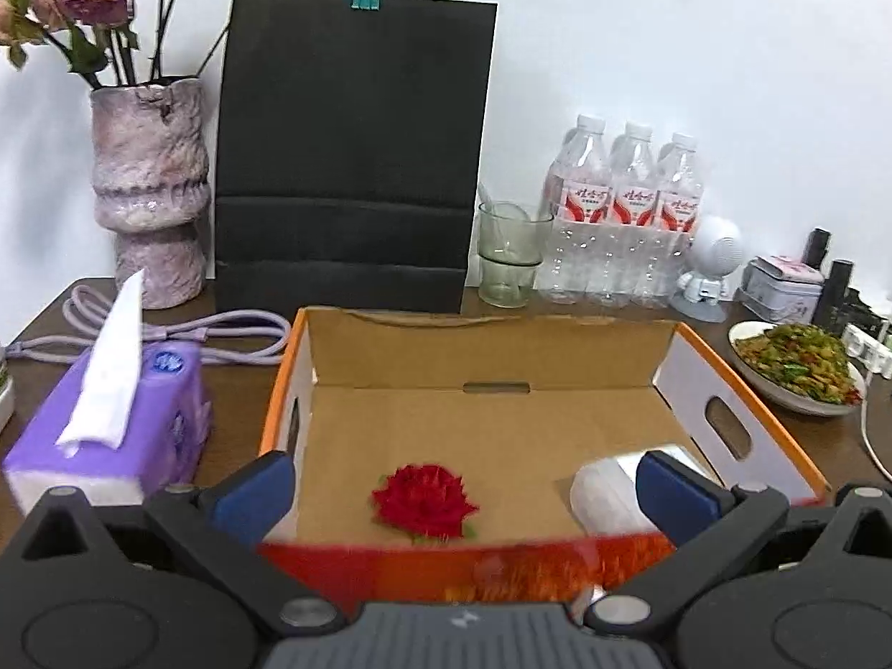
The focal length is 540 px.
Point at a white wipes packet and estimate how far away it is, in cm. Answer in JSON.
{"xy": [612, 493], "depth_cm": 30.6}
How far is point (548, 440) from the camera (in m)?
0.413
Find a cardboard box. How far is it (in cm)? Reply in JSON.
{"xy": [742, 410], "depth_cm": 37.0}
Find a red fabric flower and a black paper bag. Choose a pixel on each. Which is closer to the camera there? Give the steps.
Red fabric flower: at (424, 501), depth ≈ 31.3 cm
Black paper bag: at (354, 159), depth ≈ 48.2 cm
Depths: 31.3 < 48.2
Closer to the camera: red fabric flower
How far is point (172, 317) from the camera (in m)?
0.508
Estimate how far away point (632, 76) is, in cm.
58.3
